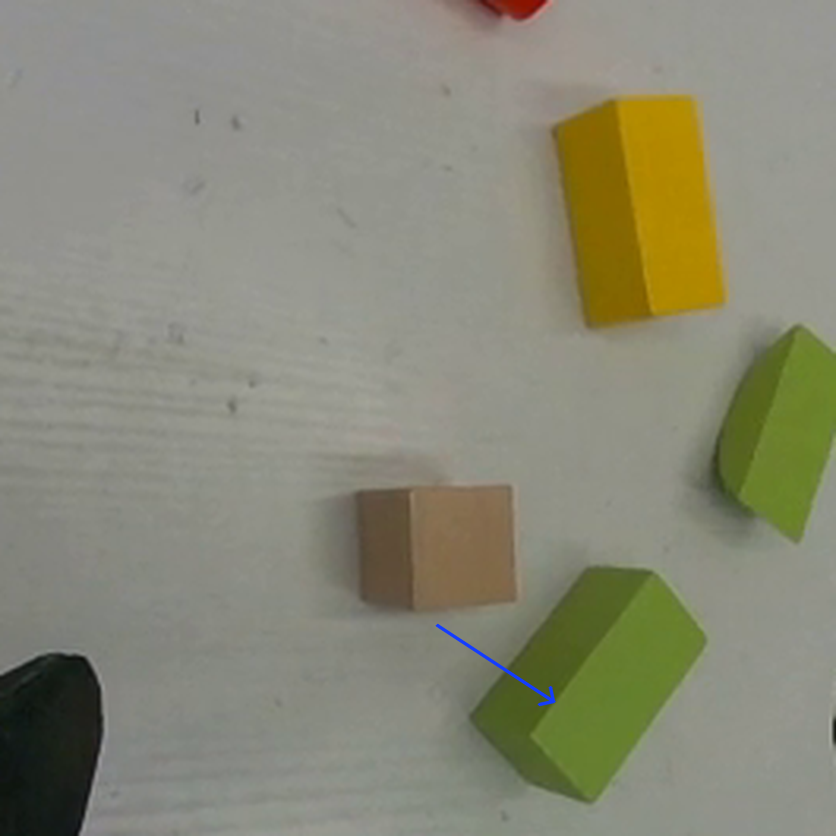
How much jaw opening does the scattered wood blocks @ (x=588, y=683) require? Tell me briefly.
0.033 metres or so.

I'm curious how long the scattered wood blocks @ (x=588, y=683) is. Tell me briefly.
It's about 0.055 metres long.

